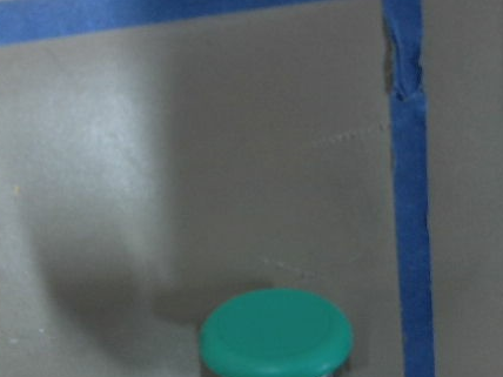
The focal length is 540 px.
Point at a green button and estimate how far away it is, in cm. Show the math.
Location: (273, 338)
Edge pixels: (201, 339), (351, 339)
Span in pixels = 351 − 201 = 150 px
Real span ≈ 3.8 cm
Distance = focal length × real span / span in pixels = 540 × 3.8 / 150 = 13.7 cm
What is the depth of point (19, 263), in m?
0.149
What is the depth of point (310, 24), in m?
0.137
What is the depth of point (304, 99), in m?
0.143
